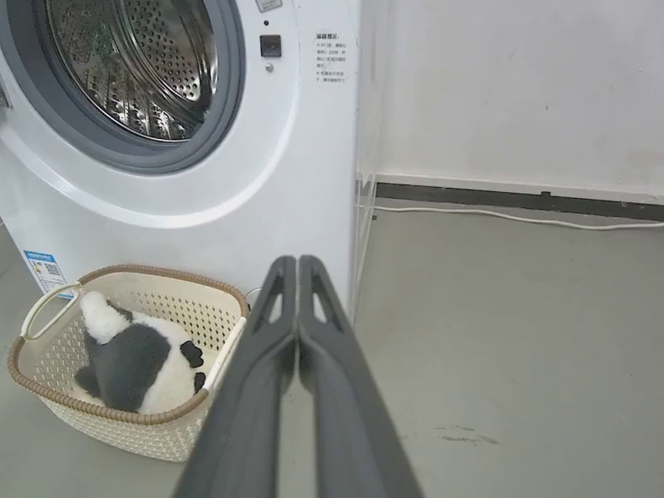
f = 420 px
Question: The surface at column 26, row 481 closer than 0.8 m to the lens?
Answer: yes

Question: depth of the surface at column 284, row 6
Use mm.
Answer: 400 mm

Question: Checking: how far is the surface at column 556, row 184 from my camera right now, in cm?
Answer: 99.9 cm

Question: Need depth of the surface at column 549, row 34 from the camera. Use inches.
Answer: 32.4 in

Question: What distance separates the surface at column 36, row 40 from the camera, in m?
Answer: 0.506 m

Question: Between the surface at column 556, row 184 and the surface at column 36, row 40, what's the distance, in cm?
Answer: 104.5 cm

